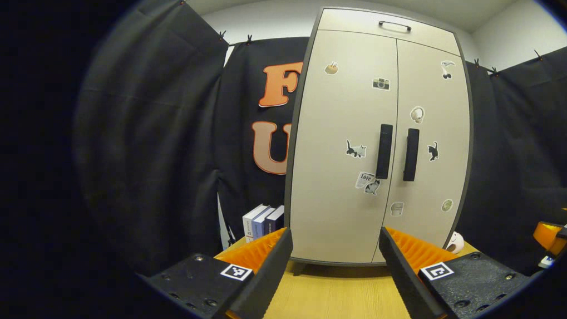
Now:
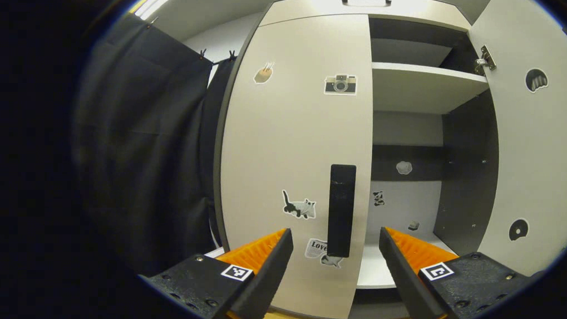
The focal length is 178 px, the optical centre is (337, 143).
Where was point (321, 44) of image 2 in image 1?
[368, 56]
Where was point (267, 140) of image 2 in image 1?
[337, 110]
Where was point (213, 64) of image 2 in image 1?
[229, 45]
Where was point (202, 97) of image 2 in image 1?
[218, 76]
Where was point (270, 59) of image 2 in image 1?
[334, 59]
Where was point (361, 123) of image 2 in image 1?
[392, 106]
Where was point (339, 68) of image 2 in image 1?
[380, 74]
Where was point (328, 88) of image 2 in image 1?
[374, 85]
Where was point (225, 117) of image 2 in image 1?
[301, 93]
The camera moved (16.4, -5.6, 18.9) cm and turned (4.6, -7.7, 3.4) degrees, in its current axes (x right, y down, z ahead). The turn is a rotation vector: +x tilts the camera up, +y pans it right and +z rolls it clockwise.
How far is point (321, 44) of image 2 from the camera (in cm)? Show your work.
In image 1: (368, 56)
Lens distortion: too large to triangulate
Depth by eye ≈ 27.0 cm
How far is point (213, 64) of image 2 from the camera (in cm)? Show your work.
In image 1: (229, 45)
Lens distortion: too large to triangulate
Depth by eye ≈ 89.6 cm
